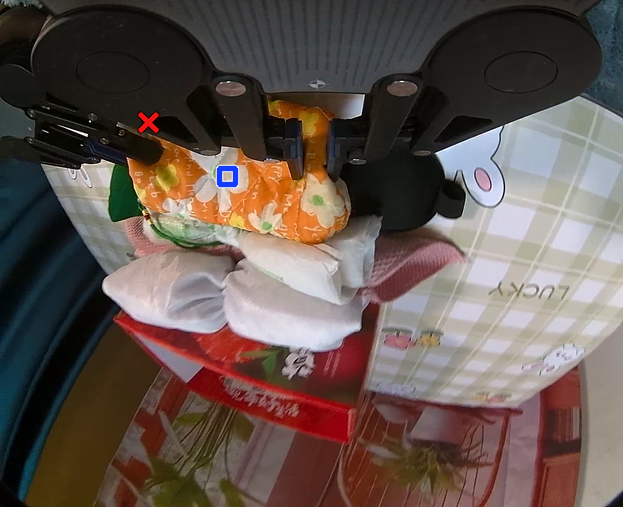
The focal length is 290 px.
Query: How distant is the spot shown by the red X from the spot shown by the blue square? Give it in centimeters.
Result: 8.3
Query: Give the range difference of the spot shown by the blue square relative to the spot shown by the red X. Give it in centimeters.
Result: 8.3
